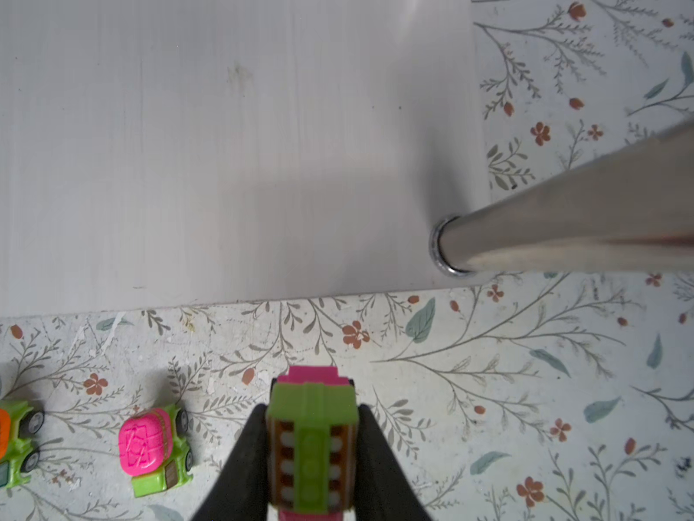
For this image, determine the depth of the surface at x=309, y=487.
7.5 centimetres.
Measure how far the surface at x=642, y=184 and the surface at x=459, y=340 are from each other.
16.8 centimetres.
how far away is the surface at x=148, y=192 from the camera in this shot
13.2 centimetres.
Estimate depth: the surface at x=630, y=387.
24.7 centimetres.
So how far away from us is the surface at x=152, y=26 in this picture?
13.7 centimetres.
